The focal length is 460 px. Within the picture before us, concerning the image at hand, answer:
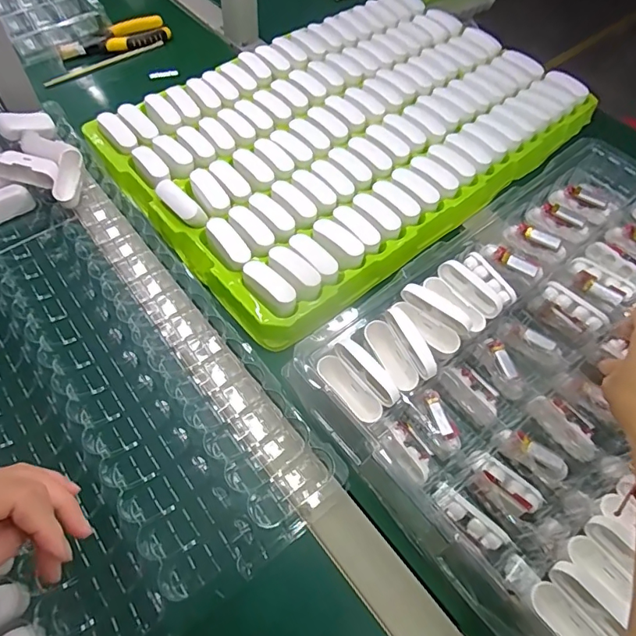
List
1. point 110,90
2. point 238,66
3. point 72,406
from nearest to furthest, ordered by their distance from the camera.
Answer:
point 72,406, point 238,66, point 110,90

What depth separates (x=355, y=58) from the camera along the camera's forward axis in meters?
0.654

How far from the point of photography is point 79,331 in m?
0.439

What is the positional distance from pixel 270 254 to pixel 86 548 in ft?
0.982

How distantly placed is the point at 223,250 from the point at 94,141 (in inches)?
9.14

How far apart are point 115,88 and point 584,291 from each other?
0.746m

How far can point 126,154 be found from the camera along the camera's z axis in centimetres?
54.3

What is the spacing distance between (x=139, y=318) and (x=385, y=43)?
0.544m

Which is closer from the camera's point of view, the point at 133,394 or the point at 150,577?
the point at 150,577

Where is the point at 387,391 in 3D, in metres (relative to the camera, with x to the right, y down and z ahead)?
(0.054, 0.057, 0.367)

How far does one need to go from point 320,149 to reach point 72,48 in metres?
0.439

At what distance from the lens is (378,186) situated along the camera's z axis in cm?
53.0

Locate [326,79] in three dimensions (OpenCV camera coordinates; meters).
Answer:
(0.011, -0.320, 0.617)

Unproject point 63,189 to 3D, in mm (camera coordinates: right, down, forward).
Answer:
(-279, -142, 496)

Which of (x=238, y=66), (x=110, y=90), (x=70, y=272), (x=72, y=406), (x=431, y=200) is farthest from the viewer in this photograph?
(x=110, y=90)

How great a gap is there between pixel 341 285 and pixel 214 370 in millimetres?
150

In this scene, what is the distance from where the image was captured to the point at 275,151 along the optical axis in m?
0.556

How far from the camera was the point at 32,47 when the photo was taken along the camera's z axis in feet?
2.227

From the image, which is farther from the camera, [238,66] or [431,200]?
[238,66]

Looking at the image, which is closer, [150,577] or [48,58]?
[150,577]

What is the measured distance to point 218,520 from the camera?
0.362 meters

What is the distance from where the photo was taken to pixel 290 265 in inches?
18.36

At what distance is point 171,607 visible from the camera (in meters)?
0.331
